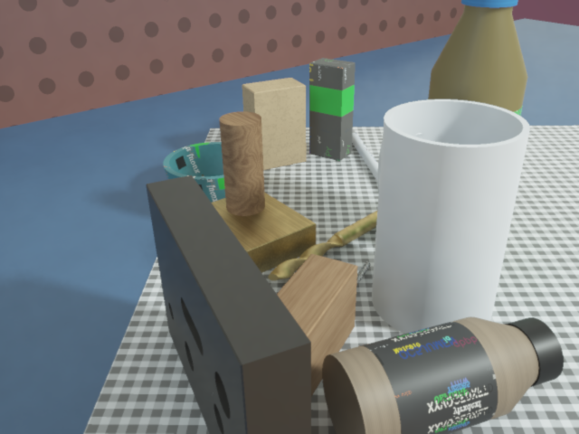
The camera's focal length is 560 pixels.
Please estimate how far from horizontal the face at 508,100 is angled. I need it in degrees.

90°.

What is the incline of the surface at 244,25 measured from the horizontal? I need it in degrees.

90°.

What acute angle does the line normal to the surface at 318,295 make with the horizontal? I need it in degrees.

90°.

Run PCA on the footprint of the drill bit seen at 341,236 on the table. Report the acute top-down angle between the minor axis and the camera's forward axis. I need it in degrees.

44°.

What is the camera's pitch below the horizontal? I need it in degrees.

29°.

